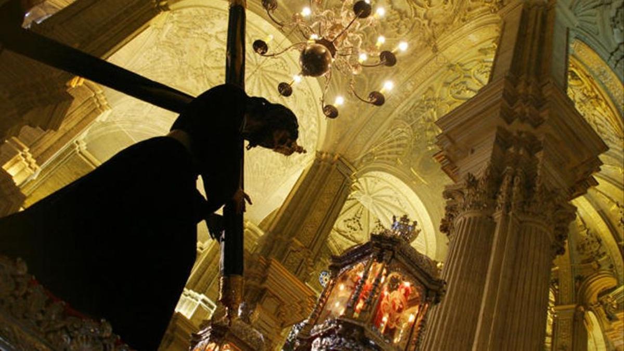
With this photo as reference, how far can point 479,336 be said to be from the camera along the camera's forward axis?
5.26 metres

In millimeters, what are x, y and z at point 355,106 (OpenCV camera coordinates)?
(836, -1322, 12375)

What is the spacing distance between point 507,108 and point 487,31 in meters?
4.20

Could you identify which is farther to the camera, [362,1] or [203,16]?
[203,16]

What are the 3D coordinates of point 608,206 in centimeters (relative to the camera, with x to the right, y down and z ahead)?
(586, 62, 1272)

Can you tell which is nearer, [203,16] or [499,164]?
[499,164]

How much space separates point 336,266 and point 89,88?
728cm

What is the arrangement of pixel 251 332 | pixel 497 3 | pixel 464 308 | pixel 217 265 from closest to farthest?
pixel 464 308 → pixel 251 332 → pixel 497 3 → pixel 217 265

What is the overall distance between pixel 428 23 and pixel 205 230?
6.95 metres

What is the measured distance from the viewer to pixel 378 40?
866 cm

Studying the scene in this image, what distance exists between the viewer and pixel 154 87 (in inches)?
70.6

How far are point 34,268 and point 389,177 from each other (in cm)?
1268

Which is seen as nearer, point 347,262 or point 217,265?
point 347,262

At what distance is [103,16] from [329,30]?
2963 millimetres

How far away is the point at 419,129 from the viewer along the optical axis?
13039 mm

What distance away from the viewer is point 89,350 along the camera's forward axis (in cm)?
117

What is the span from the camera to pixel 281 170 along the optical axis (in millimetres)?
13820

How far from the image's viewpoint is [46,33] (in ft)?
24.9

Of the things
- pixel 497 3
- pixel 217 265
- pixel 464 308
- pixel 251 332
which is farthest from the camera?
pixel 217 265

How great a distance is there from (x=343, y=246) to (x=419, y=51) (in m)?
5.49

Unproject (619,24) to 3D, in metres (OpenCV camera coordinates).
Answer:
(5.37, -2.63, 11.23)

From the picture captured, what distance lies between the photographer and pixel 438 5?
11539mm

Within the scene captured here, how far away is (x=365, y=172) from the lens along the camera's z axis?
12969 mm
